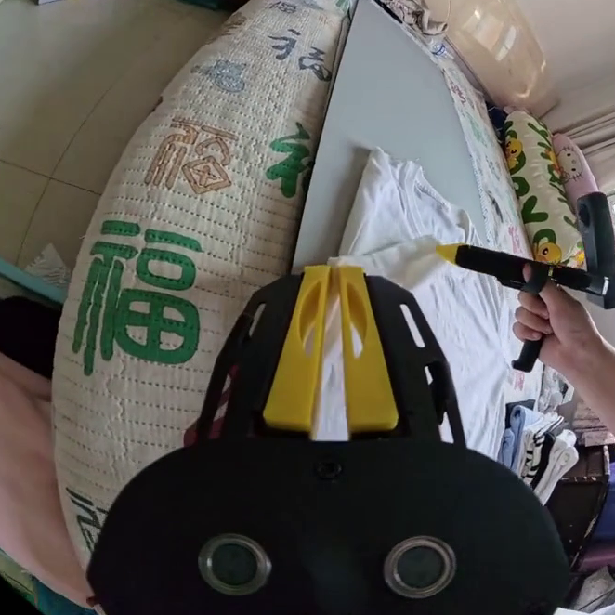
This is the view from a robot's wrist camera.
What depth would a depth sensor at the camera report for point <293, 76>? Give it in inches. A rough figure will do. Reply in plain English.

Maybe 12 in.

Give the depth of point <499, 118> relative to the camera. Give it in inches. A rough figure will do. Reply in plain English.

48 in or so.

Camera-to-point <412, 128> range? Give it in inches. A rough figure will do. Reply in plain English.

17 in.

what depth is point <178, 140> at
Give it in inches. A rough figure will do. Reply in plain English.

It's 9 in away.

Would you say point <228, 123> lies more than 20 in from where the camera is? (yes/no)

No.

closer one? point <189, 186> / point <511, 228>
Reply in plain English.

Point <189, 186> is closer to the camera.

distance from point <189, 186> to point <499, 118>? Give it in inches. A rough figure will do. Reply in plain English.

That's roughly 86 in.

